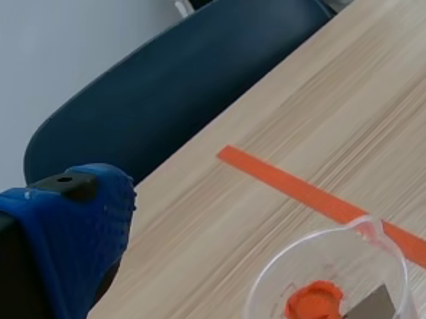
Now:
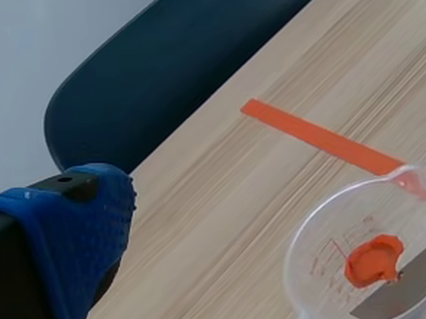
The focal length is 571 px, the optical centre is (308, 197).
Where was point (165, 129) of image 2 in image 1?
[143, 170]
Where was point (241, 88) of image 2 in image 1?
[219, 134]
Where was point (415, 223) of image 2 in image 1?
[373, 271]
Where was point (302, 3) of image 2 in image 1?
[282, 56]
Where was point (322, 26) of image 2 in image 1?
[299, 79]
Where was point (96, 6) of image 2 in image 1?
[84, 46]
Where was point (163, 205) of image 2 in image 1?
[136, 244]
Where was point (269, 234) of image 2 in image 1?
[236, 277]
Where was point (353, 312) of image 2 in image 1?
out of view
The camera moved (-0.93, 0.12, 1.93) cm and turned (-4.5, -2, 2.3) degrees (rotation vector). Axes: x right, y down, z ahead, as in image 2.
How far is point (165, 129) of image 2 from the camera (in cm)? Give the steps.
Same point in image 1: (143, 170)
Lens distortion: small
Without the rotation = (143, 170) rotated by (4.5, 2, -2.3) degrees = (162, 132)
Disparity in x = 162 - 165 = -3 px, too small to triangulate
Estimated depth: about 65.7 cm
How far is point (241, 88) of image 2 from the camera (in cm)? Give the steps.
Same point in image 1: (219, 134)
Lens distortion: small
Without the rotation = (219, 134) rotated by (4.5, 2, -2.3) degrees = (235, 92)
Disparity in x = 235 - 241 = -6 px, too small to triangulate
Estimated depth: about 60.8 cm
